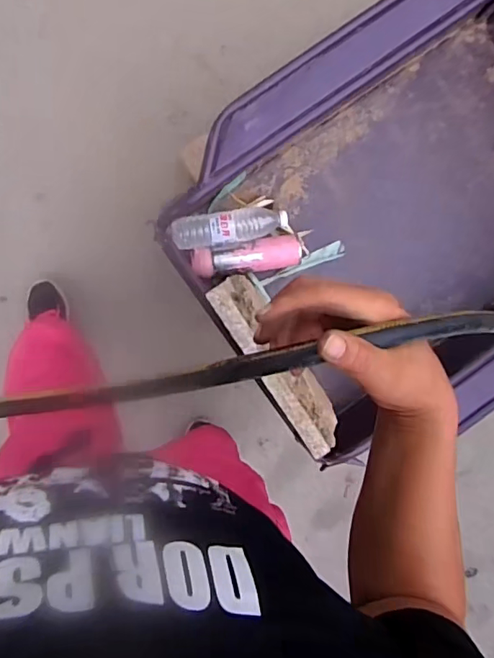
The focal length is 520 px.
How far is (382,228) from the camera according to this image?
41.34 inches

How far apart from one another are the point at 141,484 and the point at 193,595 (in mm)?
77

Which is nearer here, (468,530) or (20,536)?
(20,536)

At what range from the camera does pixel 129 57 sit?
1.346 meters

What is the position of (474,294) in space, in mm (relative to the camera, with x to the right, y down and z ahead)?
(472, -72, 1082)

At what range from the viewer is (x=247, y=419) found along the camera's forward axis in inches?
56.40

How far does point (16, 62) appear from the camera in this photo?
129.1cm

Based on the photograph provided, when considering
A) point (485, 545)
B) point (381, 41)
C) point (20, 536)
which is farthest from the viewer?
point (485, 545)

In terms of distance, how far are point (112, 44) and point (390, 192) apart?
0.833 m

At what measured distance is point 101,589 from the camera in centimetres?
23.8

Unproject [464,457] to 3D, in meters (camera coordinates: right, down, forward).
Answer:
(0.650, 0.385, 1.563)

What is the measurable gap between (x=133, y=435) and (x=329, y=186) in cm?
82.8

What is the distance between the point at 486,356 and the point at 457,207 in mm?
325

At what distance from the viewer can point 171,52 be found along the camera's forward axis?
136.2 cm

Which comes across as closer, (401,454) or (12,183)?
(401,454)

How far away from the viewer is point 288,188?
102.5 cm

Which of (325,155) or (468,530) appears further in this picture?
(468,530)

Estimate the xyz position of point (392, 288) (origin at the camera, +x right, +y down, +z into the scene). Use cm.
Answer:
(29.5, -8.3, 106.3)

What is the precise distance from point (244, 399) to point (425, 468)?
106.5 cm

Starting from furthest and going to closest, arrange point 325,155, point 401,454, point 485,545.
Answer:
1. point 485,545
2. point 325,155
3. point 401,454

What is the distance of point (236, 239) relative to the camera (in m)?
0.981

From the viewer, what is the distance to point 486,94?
1043mm

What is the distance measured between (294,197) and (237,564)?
85.1 centimetres
